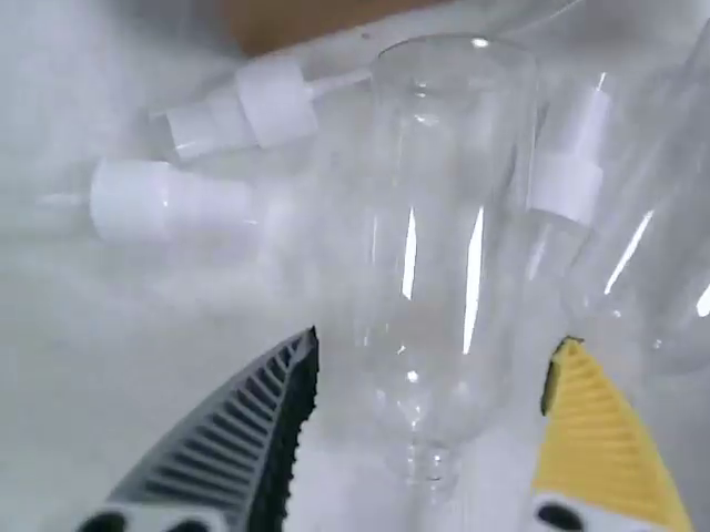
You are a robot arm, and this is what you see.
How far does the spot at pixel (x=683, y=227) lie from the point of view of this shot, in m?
0.180 meters
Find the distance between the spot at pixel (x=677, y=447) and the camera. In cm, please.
18.3 centimeters
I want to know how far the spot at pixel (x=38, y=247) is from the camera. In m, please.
0.183 meters
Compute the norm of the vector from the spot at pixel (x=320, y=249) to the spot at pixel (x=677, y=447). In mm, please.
149 millimeters
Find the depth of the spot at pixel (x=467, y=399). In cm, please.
17.7 centimeters
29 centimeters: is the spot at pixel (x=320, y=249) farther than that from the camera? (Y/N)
N
